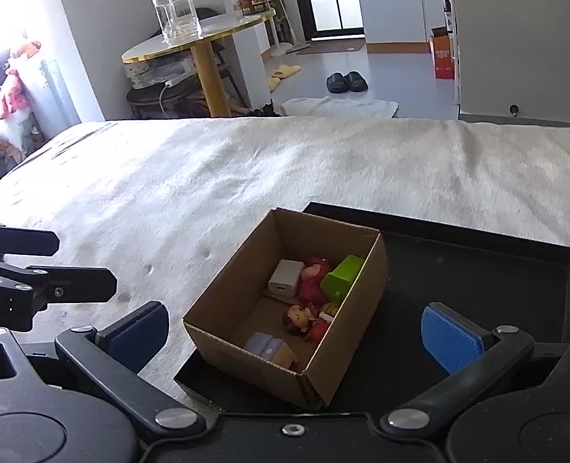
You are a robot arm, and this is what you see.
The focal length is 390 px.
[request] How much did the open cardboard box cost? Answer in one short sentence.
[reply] I can't tell its price from the photo.
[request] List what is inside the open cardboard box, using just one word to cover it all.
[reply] Toys
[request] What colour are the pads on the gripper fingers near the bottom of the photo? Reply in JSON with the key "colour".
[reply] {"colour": "blue"}
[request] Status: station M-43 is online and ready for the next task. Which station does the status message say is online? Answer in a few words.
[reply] Station M-43
[request] Can you tell if the tray near (484, 285) is more than 800 millimeters away from the camera?
[reply] no
[request] how far between the tray near (484, 285) and the spot near (286, 277)
[reply] 254 millimeters
[request] From the camera, how far is the spot near (286, 277)?
[reply] 499 millimeters
[request] Depth estimate for point (240, 184), please.
[reply] 781 millimeters
